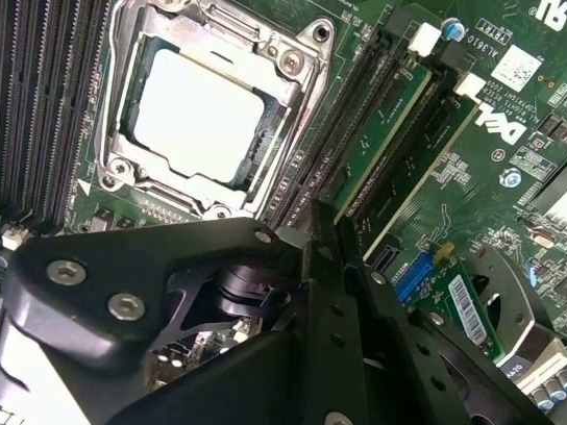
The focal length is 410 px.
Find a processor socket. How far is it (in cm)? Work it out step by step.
Location: (211, 104)
Opposite edges: (106, 92), (307, 125)
Size in pixels = √((307 − 106)² + (125 − 92)²) = 204 px
True size ≈ 7.8 cm
Depth = focal length × true size / size in pixels = 410 × 7.8 / 204 = 15.7 cm
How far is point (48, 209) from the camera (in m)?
0.190
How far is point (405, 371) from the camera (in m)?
0.086
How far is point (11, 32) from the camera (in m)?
0.151
